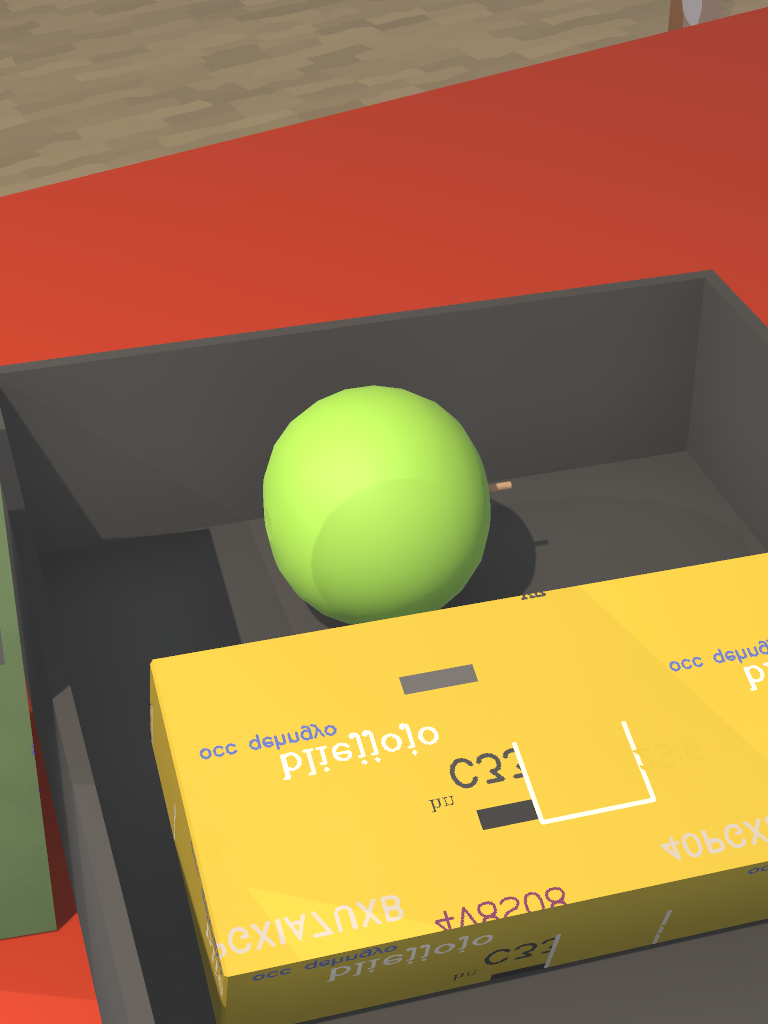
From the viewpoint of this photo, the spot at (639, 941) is 515 millimeters away.
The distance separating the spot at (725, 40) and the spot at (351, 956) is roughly 752 millimeters.
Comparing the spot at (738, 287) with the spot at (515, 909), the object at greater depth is the spot at (738, 287).
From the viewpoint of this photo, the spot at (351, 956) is 472 millimeters away.
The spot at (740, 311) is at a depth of 665 millimeters.
